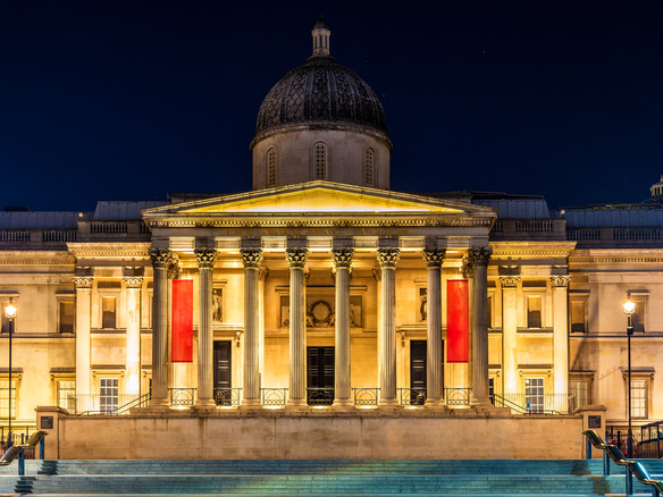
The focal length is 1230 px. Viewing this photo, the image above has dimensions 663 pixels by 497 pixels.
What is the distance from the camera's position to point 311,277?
55.6 meters

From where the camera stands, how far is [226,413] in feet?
158

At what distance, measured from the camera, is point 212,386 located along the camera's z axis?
51662mm

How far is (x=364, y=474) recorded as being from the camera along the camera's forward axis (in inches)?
1655

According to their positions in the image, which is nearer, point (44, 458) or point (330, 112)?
point (44, 458)

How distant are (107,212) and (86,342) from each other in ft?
21.2

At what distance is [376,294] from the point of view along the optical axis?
5581 centimetres

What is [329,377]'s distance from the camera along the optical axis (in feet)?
181

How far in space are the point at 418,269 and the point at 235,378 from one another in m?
9.60

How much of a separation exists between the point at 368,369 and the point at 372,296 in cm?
330

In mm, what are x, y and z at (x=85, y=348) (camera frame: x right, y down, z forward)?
(-11337, 4634, 56524)

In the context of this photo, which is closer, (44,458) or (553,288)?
(44,458)

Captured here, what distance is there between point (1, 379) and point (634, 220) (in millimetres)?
31596

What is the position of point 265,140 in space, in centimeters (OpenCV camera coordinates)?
(-307, -501, 5678)

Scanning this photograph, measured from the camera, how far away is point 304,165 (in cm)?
5536

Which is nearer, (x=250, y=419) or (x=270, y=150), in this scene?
(x=250, y=419)

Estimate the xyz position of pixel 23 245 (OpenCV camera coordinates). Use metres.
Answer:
(-14.77, -0.14, 58.67)

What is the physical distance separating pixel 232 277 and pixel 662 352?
20.5 meters

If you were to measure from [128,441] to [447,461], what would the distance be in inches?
504

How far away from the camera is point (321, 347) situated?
55405 millimetres

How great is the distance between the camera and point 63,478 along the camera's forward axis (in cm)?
3974
